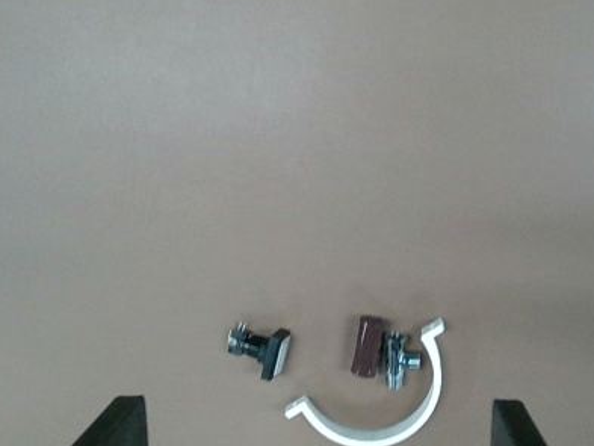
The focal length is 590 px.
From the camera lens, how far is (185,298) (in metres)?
0.666

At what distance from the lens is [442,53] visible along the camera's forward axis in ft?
1.908

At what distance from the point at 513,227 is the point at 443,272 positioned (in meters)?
0.087

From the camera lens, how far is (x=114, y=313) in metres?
0.681

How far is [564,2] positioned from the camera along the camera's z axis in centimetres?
55.5

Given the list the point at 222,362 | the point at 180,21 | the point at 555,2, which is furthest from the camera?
the point at 222,362

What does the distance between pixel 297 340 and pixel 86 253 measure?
0.829 ft

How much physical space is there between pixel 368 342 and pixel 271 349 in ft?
0.339

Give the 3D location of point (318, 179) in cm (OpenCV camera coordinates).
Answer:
(2.3, -4.6, 62.2)

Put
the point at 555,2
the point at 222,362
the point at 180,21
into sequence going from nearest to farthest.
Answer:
the point at 555,2 < the point at 180,21 < the point at 222,362

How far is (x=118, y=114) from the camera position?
2.115 feet

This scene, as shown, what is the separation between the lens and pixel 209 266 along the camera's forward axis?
2.151 ft

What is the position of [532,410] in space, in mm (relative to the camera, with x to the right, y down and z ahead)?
(259, 206, 623)

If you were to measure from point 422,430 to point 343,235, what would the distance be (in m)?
0.237

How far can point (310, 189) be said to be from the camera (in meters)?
0.625

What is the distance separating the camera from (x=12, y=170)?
0.673 meters

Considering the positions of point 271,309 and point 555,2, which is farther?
point 271,309

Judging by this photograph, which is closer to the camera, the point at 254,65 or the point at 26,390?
the point at 254,65

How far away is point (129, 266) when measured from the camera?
0.670m

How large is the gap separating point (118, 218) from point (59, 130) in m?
0.113

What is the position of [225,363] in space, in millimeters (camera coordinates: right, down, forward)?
(-78, 157, 670)

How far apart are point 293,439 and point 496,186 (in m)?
0.361

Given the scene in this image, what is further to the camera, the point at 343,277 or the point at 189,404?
the point at 189,404
